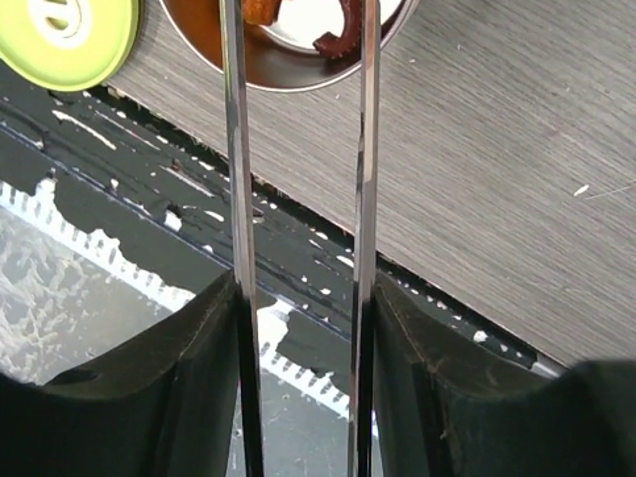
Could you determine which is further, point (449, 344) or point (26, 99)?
point (26, 99)

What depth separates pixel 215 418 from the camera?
0.323ft

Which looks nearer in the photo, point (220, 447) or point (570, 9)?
point (220, 447)

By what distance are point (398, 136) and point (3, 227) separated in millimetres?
315

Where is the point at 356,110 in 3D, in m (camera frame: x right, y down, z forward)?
(0.021, -0.071, 0.282)

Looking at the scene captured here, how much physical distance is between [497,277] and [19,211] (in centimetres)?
34.3

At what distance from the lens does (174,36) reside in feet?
0.95

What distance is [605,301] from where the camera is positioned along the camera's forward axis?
0.29 m

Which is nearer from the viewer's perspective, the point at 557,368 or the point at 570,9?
the point at 570,9

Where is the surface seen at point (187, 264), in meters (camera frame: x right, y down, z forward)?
(-0.092, 0.018, 0.364)

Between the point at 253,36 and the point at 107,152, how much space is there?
0.458ft

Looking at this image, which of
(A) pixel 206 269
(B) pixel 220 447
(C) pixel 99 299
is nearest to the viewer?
(B) pixel 220 447

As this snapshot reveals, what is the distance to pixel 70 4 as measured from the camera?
287mm

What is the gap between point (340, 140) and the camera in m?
0.29

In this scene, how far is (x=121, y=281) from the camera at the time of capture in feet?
1.28

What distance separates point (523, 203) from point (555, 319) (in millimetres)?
78

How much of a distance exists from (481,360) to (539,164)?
214mm

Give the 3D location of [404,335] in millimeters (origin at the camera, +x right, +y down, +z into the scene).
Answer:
(16, 18, 95)

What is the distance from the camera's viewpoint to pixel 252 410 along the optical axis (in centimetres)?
12.5

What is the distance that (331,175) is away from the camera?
305 mm

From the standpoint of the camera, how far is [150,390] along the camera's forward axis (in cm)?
6.4

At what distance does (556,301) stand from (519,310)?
0.070 ft

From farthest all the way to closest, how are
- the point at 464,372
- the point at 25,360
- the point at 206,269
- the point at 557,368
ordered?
1. the point at 25,360
2. the point at 206,269
3. the point at 557,368
4. the point at 464,372
